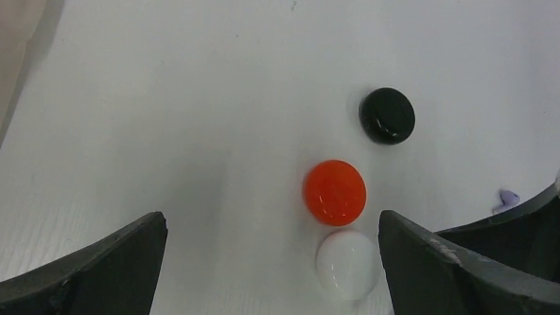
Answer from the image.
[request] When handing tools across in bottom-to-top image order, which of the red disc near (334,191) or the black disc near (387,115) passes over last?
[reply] the black disc
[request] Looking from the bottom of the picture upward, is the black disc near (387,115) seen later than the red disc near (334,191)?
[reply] yes
